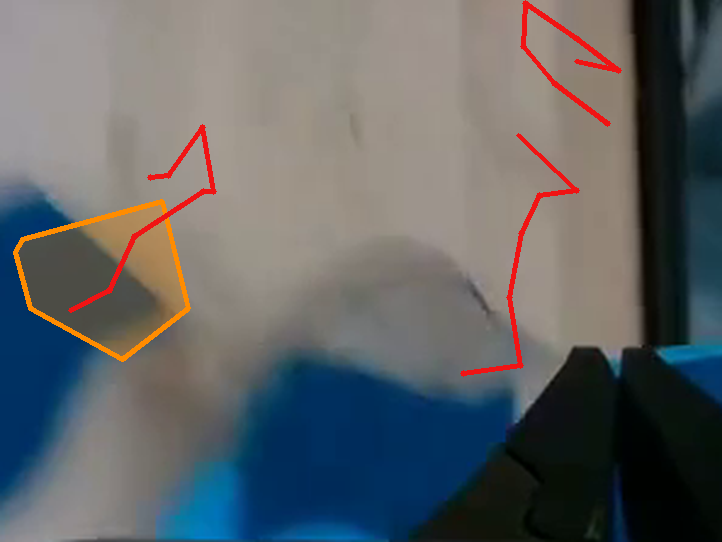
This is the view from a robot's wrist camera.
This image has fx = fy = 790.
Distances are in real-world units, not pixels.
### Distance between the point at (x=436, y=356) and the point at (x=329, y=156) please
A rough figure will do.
It's about 98 mm.

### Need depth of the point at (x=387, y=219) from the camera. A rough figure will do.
Looks like 343 mm.

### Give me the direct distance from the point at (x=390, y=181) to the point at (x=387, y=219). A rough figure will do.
Just about 17 mm.

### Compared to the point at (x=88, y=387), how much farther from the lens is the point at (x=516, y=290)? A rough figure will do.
Something like 58 mm.

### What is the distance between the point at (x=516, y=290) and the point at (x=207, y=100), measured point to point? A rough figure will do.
Approximately 157 mm.

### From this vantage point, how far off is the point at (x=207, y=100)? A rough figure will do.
The point at (x=207, y=100) sits about 320 mm away.

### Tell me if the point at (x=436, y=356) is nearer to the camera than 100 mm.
no

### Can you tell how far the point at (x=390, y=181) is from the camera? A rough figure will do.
Estimated at 343 mm.

